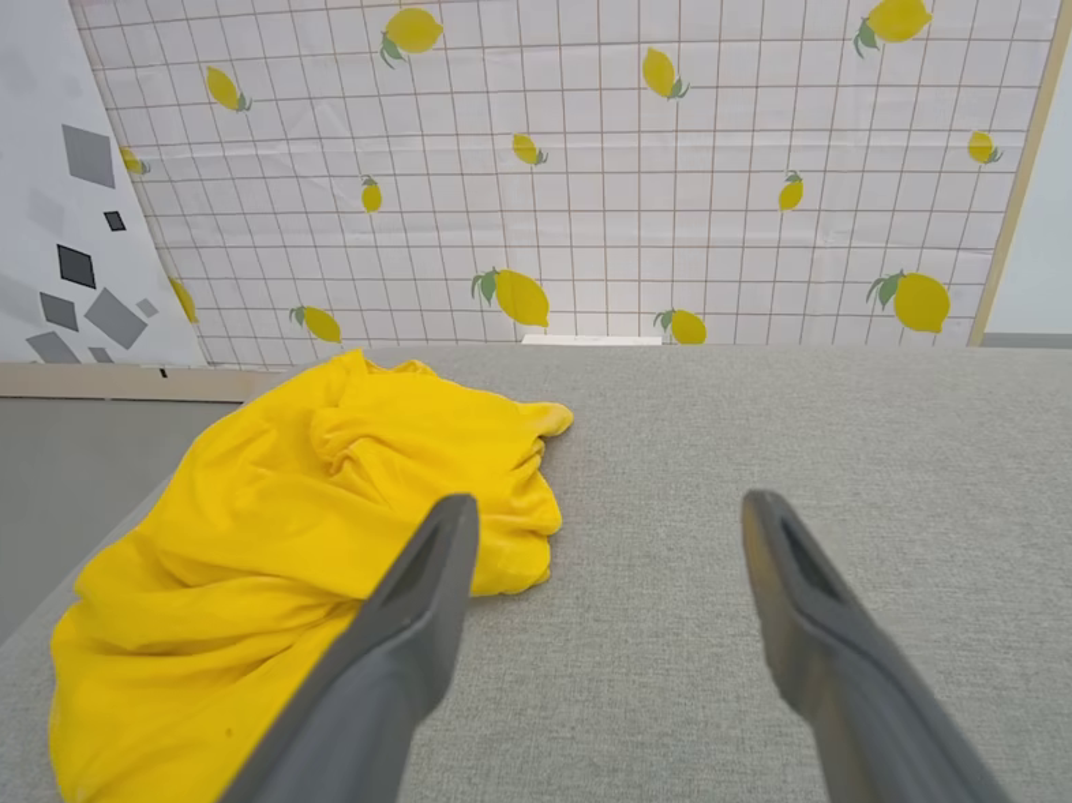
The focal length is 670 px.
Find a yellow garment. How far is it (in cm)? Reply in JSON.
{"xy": [218, 597], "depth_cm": 25.0}
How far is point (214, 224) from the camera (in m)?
0.98
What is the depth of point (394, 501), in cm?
29.1
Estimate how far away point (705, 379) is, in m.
0.45
